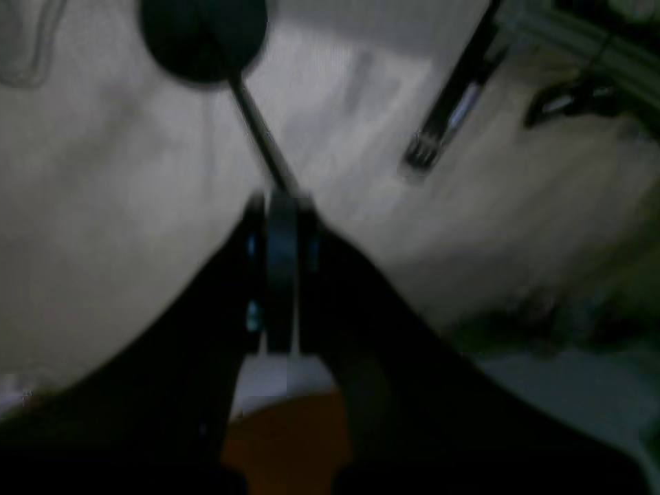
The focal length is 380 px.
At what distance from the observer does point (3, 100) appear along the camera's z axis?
0.844ft

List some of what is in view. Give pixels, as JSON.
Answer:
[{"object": "thin pole", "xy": [261, 136]}]

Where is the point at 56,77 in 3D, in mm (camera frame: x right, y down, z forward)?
(-206, -128, 261)

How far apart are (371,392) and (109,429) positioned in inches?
1.57

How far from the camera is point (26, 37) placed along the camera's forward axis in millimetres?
242

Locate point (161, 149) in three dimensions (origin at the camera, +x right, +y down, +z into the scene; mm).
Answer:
(-150, -87, 322)

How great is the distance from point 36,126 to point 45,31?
0.07 m

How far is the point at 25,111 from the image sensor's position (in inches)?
10.46

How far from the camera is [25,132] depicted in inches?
10.77

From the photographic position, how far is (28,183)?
0.29 m

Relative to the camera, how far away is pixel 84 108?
0.918 feet

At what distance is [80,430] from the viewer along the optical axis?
1.68 inches

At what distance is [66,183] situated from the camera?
0.31 metres
